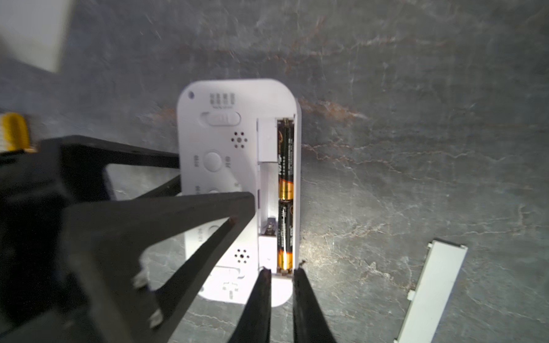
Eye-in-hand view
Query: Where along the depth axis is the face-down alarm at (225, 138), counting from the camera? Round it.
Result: That's 12 cm.
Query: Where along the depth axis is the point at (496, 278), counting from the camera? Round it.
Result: That's 16 cm.
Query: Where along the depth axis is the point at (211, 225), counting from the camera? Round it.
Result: That's 13 cm.
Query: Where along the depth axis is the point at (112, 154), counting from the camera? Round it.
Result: That's 13 cm.
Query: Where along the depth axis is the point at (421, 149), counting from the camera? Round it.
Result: That's 15 cm.
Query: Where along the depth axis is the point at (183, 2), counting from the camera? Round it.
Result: That's 16 cm.
